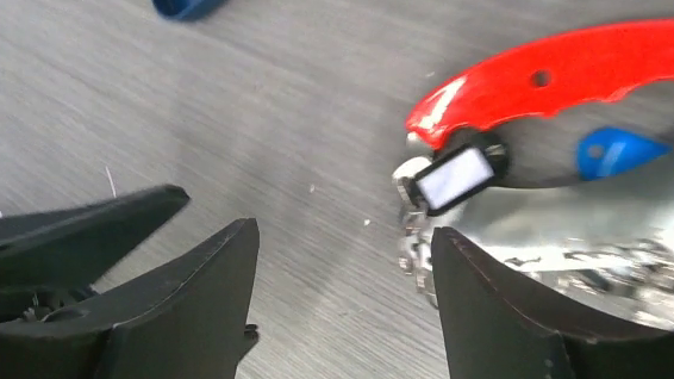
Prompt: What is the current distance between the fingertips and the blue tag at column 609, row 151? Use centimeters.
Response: 10.5

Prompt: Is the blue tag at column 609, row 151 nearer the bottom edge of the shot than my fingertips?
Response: no

